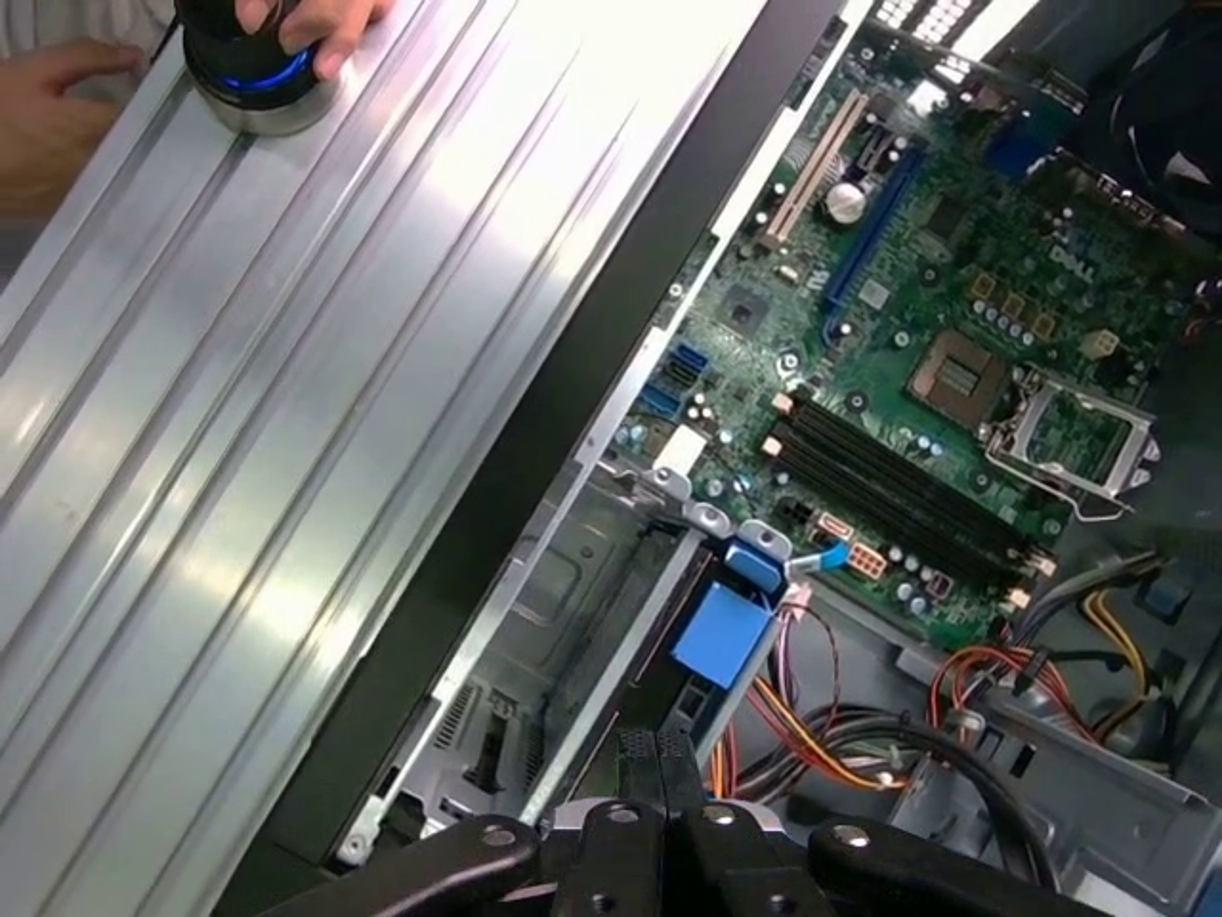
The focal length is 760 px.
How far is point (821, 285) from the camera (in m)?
0.374
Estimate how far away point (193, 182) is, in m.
0.372
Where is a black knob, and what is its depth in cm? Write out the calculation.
Position in the image: (249, 71)
Endpoints: (186, 55), (312, 55)
Apparent size = 312 − 186 = 126 px
Actual size ≈ 5.6 cm
Distance = focal length × actual size / apparent size = 760 × 5.6 / 126 = 33.8 cm
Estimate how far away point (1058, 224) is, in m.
0.376
